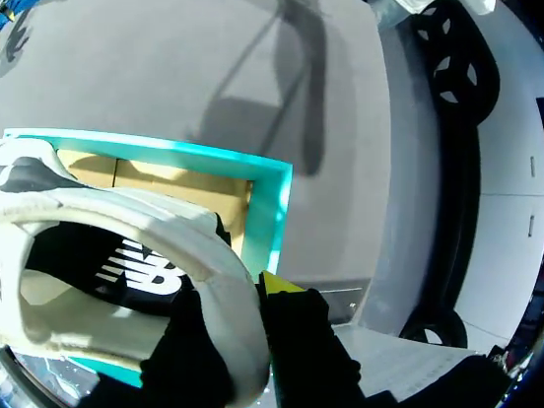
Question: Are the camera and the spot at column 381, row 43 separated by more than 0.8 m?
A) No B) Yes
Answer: A) No

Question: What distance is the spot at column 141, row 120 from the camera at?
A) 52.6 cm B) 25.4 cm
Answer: B) 25.4 cm

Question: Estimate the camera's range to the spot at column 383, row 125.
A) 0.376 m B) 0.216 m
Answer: A) 0.376 m

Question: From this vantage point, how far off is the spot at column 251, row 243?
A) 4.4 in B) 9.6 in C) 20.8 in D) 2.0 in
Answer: B) 9.6 in

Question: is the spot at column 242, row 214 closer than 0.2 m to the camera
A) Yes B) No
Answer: B) No

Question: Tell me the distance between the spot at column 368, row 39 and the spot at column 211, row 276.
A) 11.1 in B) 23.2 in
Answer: B) 23.2 in

